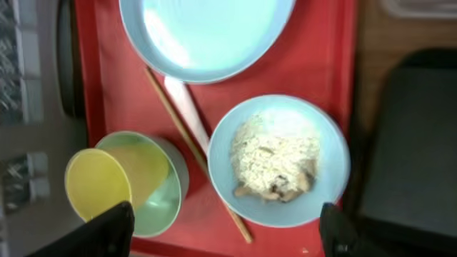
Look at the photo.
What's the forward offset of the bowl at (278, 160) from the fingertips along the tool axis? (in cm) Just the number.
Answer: 13.0
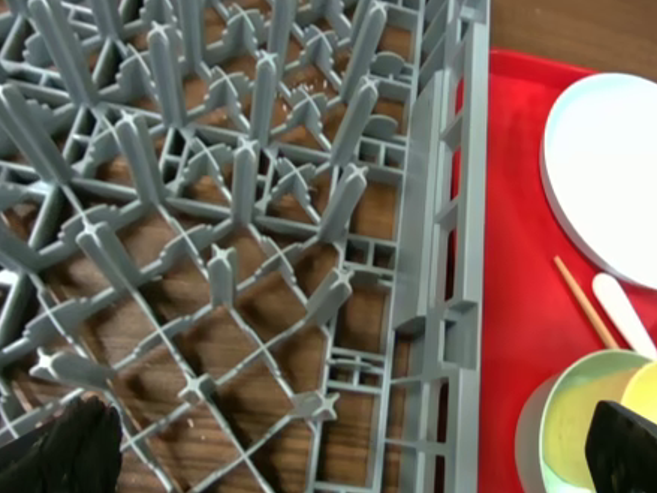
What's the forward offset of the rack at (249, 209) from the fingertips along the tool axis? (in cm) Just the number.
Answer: 18.6
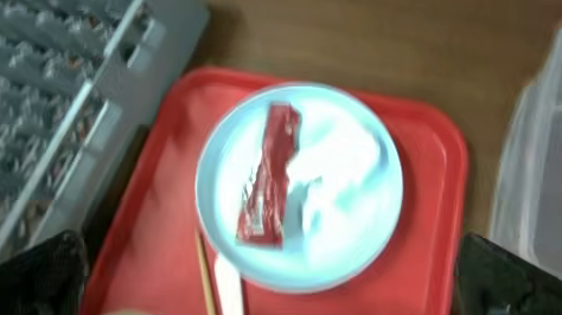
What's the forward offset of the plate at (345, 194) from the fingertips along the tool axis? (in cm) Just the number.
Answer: 20.4
